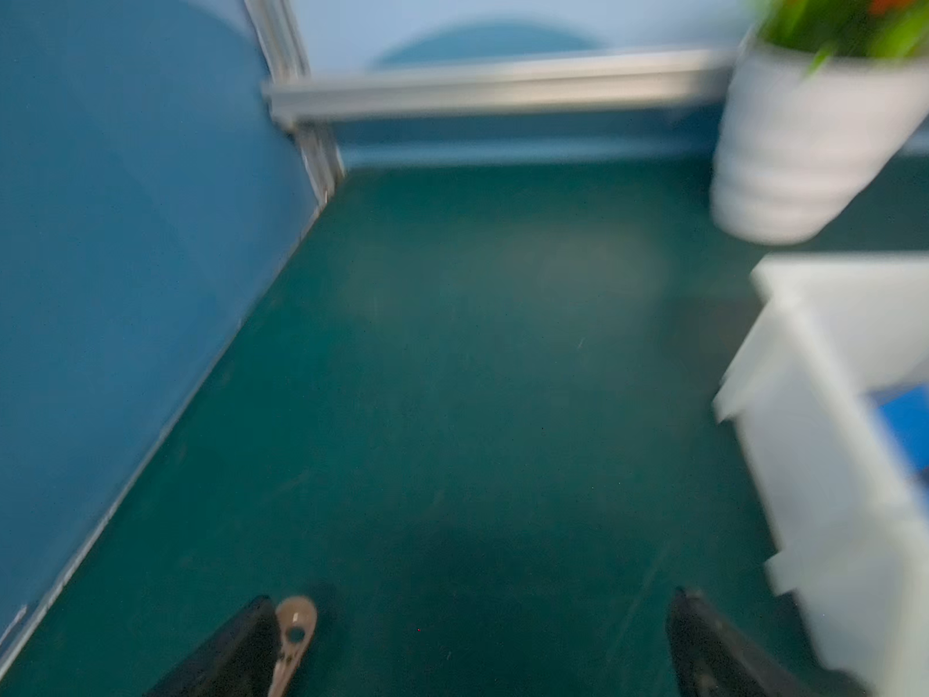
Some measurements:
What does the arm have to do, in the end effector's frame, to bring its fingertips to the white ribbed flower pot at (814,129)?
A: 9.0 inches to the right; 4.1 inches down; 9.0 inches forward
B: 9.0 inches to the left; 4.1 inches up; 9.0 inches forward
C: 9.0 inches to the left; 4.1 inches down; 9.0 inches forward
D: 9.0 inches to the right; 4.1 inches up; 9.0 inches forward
D
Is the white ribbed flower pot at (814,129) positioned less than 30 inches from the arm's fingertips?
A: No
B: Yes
B
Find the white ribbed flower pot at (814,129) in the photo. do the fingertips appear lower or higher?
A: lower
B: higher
A
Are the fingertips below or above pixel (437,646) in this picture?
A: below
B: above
B
